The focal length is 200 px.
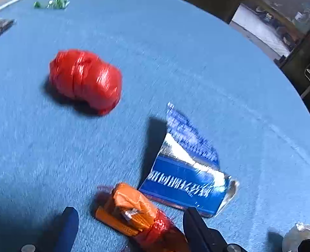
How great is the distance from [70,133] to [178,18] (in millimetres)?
381

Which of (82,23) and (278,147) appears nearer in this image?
(278,147)

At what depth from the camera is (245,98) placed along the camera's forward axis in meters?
0.280

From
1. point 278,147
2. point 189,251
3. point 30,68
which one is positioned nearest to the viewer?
point 189,251

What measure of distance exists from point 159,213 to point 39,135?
0.379 ft

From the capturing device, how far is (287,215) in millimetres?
180

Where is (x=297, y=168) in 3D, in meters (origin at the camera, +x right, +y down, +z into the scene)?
(0.220, 0.051, 0.238)

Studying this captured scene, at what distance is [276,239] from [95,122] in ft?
0.731

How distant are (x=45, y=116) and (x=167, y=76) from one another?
15.0cm

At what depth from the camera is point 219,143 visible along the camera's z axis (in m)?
0.202

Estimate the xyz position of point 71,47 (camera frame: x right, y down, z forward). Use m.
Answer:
(-0.104, -0.106, 0.227)

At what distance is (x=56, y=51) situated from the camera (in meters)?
0.215

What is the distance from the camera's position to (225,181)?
0.145 metres

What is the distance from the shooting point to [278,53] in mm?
2793

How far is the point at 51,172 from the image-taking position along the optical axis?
13.0 centimetres

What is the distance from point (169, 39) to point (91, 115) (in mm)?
213

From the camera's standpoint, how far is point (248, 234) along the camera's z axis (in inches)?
5.91

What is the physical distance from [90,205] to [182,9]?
523mm

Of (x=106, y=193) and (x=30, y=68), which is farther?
(x=30, y=68)

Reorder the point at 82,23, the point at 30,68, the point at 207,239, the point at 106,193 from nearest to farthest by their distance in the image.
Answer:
the point at 207,239 < the point at 106,193 < the point at 30,68 < the point at 82,23

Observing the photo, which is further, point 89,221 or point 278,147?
point 278,147

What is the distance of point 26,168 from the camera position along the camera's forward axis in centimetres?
12.4

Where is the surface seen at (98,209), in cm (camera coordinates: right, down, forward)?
(-3.8, 5.6, 11.9)
